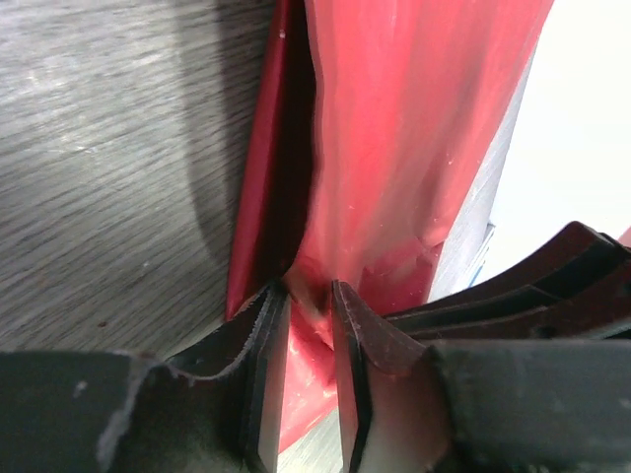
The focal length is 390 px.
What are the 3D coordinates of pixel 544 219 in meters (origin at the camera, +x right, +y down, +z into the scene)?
(0.331, -0.028, 0.556)

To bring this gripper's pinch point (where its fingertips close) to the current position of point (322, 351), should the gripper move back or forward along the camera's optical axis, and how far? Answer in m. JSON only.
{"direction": "forward", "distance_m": 0.025}

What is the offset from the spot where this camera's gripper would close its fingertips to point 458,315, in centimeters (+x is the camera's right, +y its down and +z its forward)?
(6.9, 1.7, 2.8)

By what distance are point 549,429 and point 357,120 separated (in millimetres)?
131

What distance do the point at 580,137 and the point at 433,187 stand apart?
355 millimetres

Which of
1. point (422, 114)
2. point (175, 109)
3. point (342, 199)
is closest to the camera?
point (175, 109)

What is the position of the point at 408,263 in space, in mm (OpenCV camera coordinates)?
(55, 15, 229)

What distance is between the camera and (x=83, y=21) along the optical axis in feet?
0.230

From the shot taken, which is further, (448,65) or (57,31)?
(448,65)

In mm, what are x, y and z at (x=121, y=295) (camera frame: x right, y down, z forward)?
(-49, 14, 97)

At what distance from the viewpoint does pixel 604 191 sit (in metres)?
0.485

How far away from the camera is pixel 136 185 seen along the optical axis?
0.090 meters

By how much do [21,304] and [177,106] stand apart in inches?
2.14

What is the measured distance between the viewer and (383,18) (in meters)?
0.135

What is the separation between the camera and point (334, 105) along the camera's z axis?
0.439ft

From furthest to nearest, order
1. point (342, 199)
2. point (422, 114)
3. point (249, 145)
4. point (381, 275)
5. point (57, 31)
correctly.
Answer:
1. point (381, 275)
2. point (422, 114)
3. point (342, 199)
4. point (249, 145)
5. point (57, 31)

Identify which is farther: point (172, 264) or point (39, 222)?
point (172, 264)

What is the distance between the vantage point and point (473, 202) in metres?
0.417

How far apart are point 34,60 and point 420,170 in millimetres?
176

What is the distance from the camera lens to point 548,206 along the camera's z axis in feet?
1.773

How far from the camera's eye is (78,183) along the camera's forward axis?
0.079 m

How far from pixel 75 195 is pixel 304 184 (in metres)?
0.077

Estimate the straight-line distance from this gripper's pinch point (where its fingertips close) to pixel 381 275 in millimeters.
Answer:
72

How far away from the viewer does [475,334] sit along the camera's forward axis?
15.9 cm

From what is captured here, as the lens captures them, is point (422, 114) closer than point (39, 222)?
No

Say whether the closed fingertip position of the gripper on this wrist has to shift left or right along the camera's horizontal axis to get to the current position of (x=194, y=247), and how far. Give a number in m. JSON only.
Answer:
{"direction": "left", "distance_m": 0.032}

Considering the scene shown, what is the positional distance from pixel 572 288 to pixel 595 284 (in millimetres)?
18
